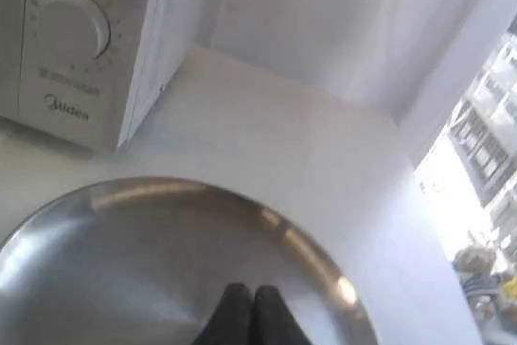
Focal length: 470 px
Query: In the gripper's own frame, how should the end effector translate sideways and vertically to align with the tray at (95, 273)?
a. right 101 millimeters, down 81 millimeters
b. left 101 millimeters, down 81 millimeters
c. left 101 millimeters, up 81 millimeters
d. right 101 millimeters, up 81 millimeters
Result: b.
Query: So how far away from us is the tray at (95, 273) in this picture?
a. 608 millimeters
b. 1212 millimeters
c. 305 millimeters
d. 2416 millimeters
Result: c.
